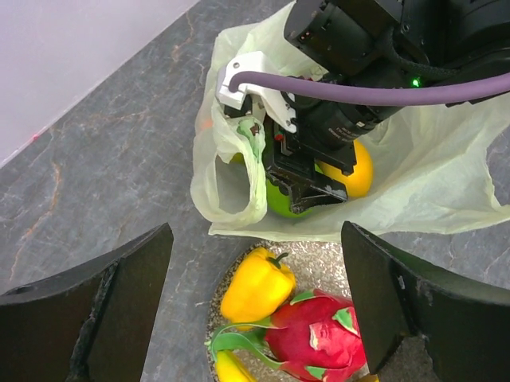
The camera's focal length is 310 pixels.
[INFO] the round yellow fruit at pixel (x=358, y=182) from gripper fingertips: 28.7 cm
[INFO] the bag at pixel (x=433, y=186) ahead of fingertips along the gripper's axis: 12.8 cm
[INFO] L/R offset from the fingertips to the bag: right by 18.2 cm
